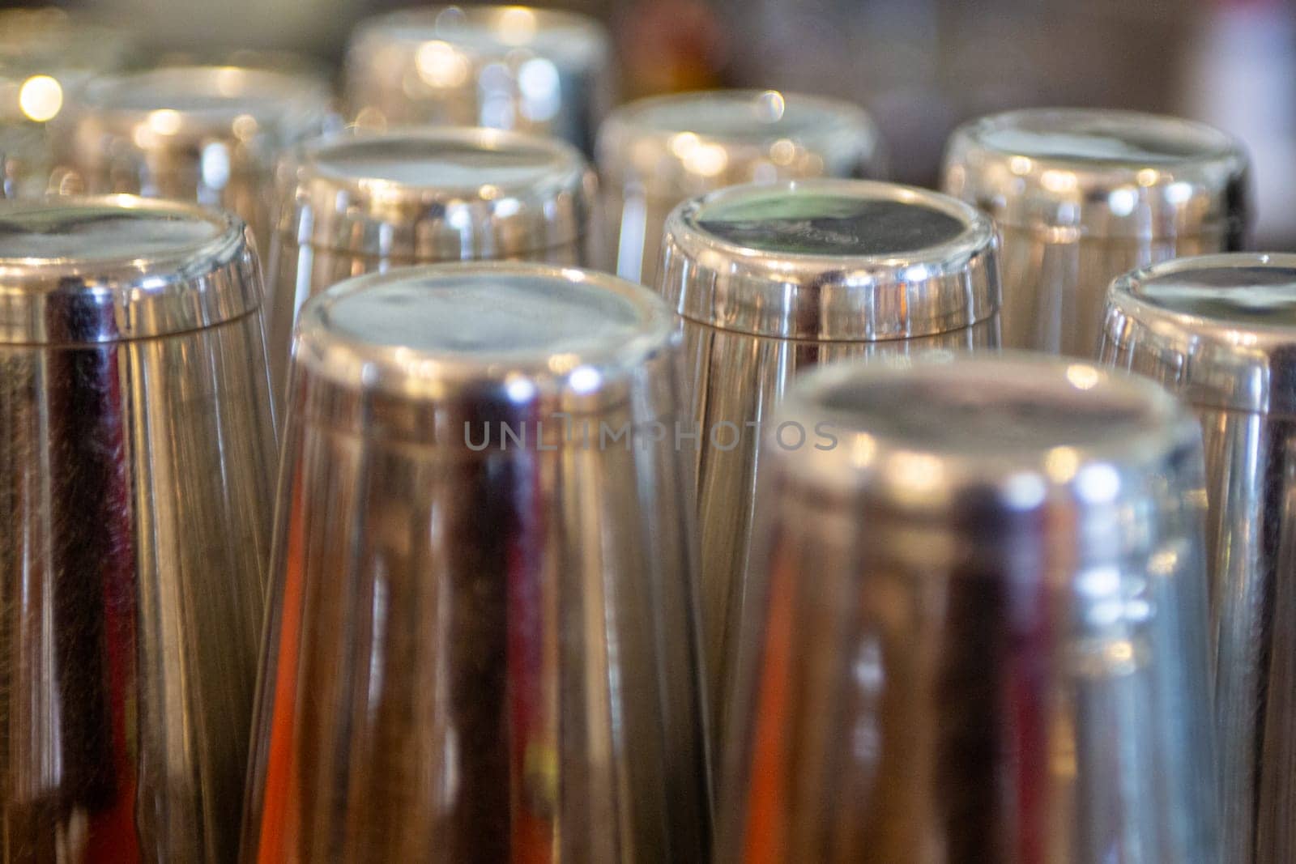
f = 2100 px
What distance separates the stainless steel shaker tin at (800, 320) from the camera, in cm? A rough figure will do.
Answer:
37
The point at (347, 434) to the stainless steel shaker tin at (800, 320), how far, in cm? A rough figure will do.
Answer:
9
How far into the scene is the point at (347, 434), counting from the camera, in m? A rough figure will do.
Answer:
0.31
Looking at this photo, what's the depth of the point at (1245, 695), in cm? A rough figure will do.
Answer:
35
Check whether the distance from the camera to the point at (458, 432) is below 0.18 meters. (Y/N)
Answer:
N
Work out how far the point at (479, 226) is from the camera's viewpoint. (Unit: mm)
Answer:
434
